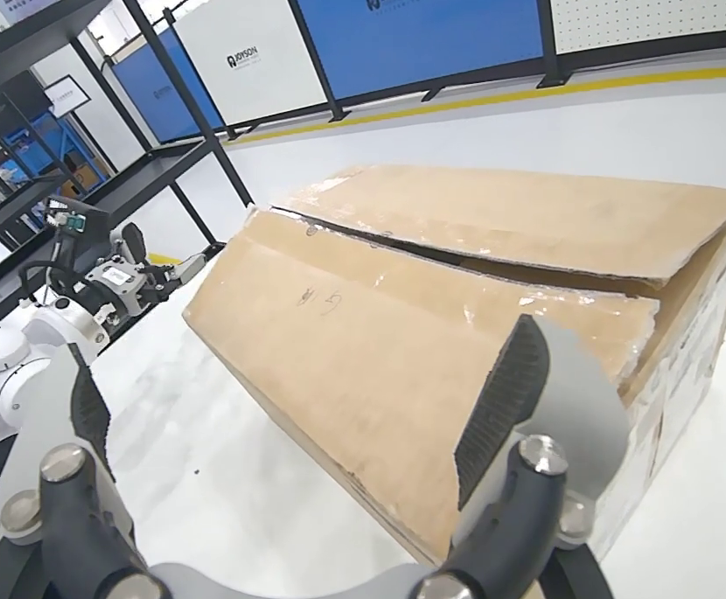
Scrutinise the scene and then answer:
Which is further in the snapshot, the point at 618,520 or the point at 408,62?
the point at 408,62

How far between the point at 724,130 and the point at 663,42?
0.691 m

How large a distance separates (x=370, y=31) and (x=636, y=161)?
1.811m

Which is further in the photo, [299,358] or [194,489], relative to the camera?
[194,489]

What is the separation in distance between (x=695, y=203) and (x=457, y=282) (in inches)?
5.09

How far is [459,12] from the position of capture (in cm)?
226.5

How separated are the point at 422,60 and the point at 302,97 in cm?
107.9

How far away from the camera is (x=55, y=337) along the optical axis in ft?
1.270

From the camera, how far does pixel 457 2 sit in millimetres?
2228

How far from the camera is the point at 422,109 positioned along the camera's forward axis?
8.454 ft

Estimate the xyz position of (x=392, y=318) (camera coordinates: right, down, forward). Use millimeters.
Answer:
(14, 14, 238)

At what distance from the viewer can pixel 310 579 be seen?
32.1 cm

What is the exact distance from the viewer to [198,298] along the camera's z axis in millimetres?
360

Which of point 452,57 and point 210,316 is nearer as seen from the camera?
point 210,316

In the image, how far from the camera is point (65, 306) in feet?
1.309

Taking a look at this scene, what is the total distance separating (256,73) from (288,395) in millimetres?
3638

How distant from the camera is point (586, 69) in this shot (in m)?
2.167

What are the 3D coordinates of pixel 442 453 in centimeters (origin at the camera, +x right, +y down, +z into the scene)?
(3.2, 6.8, 18.4)

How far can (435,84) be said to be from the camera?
2632 mm

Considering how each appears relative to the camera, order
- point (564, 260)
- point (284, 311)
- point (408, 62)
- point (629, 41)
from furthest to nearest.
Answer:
point (408, 62), point (629, 41), point (284, 311), point (564, 260)

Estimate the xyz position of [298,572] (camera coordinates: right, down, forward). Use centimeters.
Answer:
(-5.2, 22.1, 32.8)

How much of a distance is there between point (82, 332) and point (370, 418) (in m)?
0.350

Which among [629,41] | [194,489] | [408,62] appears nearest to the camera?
[194,489]
